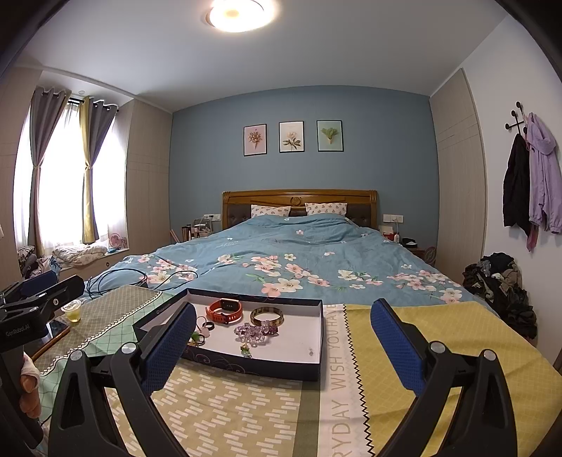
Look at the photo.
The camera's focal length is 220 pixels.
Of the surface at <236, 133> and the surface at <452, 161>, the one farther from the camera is the surface at <236, 133>.
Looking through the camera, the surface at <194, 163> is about 2.6 m away.
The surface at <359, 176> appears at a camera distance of 2.3 m.
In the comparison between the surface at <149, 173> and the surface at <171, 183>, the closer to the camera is the surface at <149, 173>.
